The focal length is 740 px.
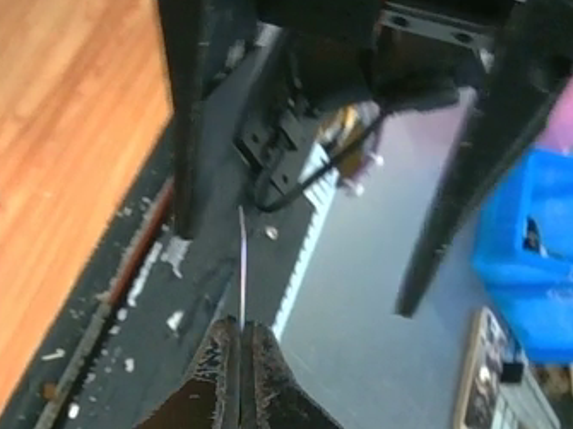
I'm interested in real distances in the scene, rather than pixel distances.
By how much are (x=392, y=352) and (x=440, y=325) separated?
4.09 inches

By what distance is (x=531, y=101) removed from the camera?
0.176 m

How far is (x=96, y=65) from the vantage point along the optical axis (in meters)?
0.404

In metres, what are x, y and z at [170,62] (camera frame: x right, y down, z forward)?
(-0.031, -0.040, 0.197)

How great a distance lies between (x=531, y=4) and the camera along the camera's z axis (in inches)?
6.34

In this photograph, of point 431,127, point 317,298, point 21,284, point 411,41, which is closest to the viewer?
point 21,284

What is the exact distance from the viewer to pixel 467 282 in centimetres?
79.5

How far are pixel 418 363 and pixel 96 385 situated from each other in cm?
37.6

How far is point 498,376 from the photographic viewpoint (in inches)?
32.47

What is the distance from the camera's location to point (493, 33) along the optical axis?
21.4 cm

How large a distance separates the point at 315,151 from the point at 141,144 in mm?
182

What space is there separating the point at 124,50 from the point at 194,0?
24.9 centimetres

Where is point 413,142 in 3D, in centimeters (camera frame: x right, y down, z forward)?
(12.0, -6.8, 71.9)

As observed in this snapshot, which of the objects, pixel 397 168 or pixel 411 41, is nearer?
pixel 411 41

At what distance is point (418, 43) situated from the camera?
1.506 ft

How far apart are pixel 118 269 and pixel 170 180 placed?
67 millimetres

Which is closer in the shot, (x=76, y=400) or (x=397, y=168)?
(x=76, y=400)

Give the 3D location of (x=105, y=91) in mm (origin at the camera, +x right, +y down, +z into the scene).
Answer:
(-101, -68, 407)

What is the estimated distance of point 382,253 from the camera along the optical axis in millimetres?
649

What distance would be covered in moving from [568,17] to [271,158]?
360 millimetres

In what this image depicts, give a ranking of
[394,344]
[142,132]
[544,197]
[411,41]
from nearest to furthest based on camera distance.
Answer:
[142,132] < [411,41] < [394,344] < [544,197]

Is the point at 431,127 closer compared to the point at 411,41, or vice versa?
the point at 411,41

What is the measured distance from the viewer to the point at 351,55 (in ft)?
1.683
